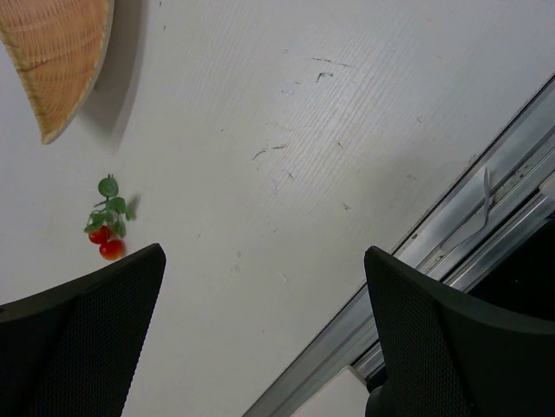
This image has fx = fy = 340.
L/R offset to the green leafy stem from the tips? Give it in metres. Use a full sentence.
To be in line with the green leafy stem, the fingertips should slide 0.196m left.

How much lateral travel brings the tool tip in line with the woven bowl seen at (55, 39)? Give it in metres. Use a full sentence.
The sideways correction needed to align the end effector with the woven bowl is 0.259m left.

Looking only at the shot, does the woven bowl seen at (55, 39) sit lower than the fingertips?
No.

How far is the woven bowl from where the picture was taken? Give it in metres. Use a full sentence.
The z-distance from the camera to the woven bowl is 0.397m.

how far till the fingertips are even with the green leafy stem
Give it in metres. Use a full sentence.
To be level with the green leafy stem, the gripper must still advance 0.186m.

